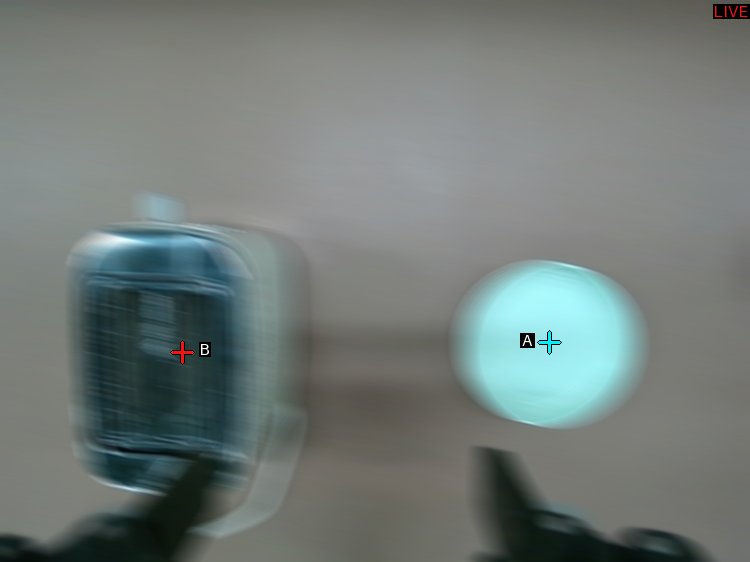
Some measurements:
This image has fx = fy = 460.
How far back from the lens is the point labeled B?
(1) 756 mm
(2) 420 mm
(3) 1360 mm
(2) 420 mm
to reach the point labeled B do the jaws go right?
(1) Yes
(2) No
(2) No
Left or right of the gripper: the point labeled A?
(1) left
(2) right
(2) right
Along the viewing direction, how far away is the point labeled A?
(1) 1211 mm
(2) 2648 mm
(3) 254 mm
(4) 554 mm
(4) 554 mm
